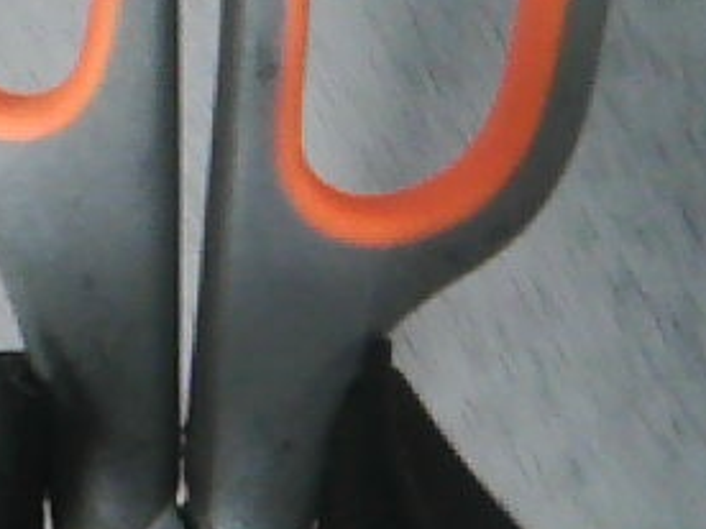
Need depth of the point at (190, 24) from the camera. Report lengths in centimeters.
Roughly 36.1cm
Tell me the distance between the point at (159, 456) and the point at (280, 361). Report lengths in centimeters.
Roughly 1.4cm
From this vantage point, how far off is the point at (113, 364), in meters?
Roughly 0.103m
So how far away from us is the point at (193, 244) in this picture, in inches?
Roughly 11.4in
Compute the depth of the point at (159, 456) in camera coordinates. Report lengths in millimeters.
Roughly 108mm
